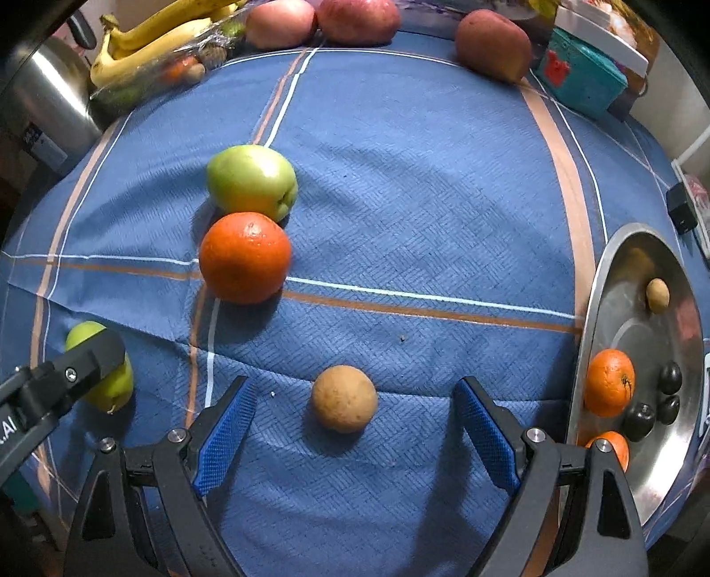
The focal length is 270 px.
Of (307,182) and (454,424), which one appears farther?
(307,182)

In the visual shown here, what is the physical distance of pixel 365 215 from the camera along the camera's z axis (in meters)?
0.127

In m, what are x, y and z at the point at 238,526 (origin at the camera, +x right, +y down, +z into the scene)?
(-0.060, 0.115, 0.096)

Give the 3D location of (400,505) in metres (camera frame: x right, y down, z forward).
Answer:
(0.021, 0.093, 0.100)

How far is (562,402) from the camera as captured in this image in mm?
106

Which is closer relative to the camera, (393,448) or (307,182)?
(393,448)

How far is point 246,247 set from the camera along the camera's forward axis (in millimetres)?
92

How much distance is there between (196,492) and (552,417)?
0.155 meters

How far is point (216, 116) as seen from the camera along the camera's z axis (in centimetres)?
15.0

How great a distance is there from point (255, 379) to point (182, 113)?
0.740 feet

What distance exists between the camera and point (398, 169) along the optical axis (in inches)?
5.18

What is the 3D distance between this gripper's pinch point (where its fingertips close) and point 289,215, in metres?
0.088

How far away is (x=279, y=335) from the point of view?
117 mm

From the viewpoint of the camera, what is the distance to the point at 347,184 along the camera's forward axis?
130 millimetres

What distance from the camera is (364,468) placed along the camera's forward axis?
0.343 feet

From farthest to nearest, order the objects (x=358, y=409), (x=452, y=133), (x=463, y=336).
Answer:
(x=452, y=133) → (x=463, y=336) → (x=358, y=409)

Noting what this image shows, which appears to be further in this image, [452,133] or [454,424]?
[452,133]

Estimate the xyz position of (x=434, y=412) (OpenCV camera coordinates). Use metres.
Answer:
(0.035, 0.047, 0.109)

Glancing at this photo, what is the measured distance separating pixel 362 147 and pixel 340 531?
0.201 meters

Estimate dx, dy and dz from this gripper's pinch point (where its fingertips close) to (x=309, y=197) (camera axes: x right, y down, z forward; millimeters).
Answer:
(-24, -92, 1)

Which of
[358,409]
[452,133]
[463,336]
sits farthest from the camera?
[452,133]

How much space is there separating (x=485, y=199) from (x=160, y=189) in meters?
0.199

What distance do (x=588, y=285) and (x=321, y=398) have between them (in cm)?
16.0

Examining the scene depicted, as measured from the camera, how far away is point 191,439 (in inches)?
2.59

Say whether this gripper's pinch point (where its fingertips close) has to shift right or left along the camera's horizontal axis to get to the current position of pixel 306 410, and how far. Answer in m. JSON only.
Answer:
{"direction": "left", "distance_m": 0.021}

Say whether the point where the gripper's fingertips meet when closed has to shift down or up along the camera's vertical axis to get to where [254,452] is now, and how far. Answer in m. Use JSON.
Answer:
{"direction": "down", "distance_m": 0.031}

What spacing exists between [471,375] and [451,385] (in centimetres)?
1.1
